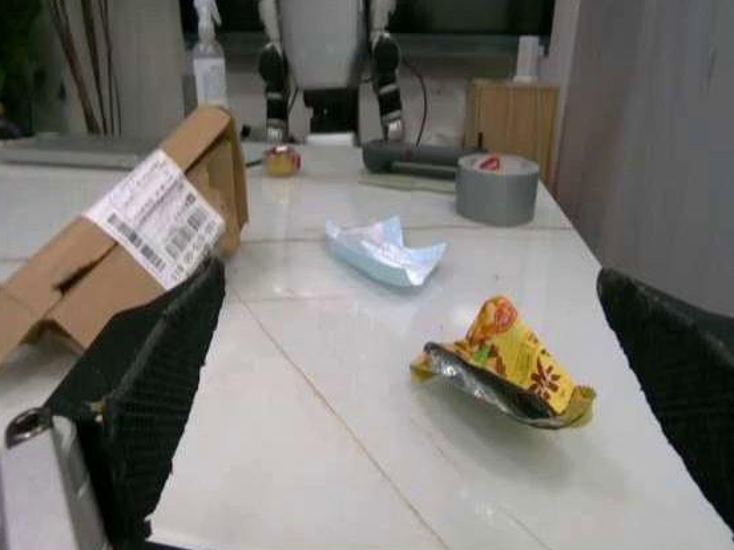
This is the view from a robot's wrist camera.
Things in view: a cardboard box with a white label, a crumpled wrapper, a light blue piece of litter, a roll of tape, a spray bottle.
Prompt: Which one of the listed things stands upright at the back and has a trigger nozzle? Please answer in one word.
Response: Bottle

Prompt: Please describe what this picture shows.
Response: The picture shows a glossy white tabletop seen between two dark gripper fingers, with packaging, litter and a roll of tape on it and robotic equipment in the background.

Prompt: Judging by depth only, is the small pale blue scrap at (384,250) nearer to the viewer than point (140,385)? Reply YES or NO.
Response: NO

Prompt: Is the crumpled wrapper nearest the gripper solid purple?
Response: No, the crumpled wrapper is mainly yellow, with a silvery inside.

